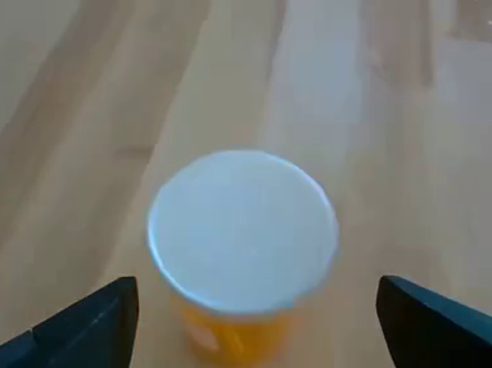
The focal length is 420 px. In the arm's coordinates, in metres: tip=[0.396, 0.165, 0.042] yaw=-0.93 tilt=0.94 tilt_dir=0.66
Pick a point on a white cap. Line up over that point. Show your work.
White cap: pixel (240, 216)
Spot straight below the gripper: (271, 304)
Gap right in the image ≈ -0.008 m
Gap up in the image ≈ 0.015 m
Image right, in the arm's axes = (cos(yaw), sin(yaw)) = (cos(-0.93), sin(-0.93)) = (0.598, -0.802)
Image up, in the arm's axes = (-sin(yaw), cos(yaw)) = (0.802, 0.598)
Move = gap right × image right + gap up × image up = -0.008 × (0.598, -0.802) + 0.015 × (0.802, 0.598) = (0.007, 0.015) m
Goal = tip + move = (0.396, 0.165) + (0.007, 0.015) = (0.403, 0.180) m
Length of the move = √(0.007² + 0.015²) = 0.017 m
Already lined up (within 0.02 m)? 0.017 < 0.02, so yes
